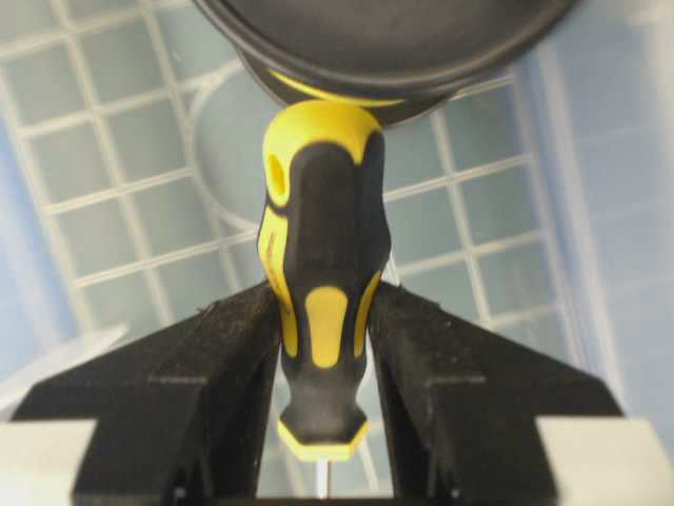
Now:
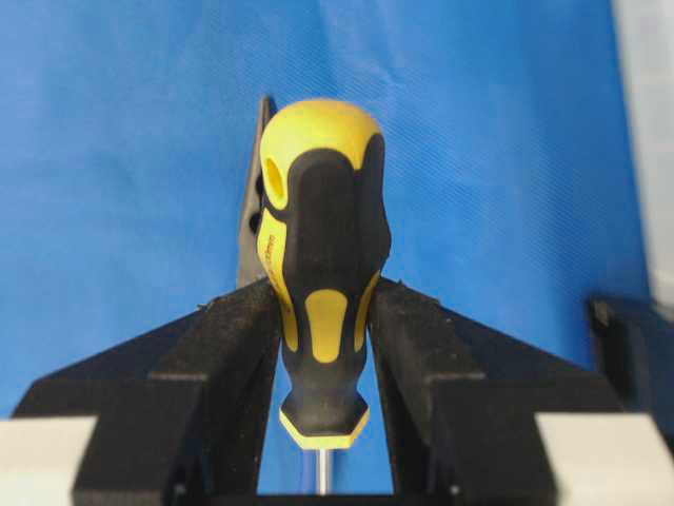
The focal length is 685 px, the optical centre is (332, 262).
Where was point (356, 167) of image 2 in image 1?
moved
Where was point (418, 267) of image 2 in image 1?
out of view
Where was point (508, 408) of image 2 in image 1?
on the gripper
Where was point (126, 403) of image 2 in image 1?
on the gripper
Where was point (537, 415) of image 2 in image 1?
on the gripper
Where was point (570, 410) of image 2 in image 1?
on the gripper
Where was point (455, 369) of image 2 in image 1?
on the gripper
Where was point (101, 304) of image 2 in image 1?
out of view
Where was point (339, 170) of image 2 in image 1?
moved
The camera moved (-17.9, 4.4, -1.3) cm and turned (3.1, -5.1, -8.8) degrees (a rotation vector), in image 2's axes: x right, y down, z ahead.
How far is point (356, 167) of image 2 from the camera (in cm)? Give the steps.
In image 1: it moved, so can't triangulate
Depth by eye ≈ 11.4 cm
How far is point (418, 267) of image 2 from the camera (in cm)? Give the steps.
In image 1: out of view, so can't triangulate
Depth by eye ≈ 25.9 cm
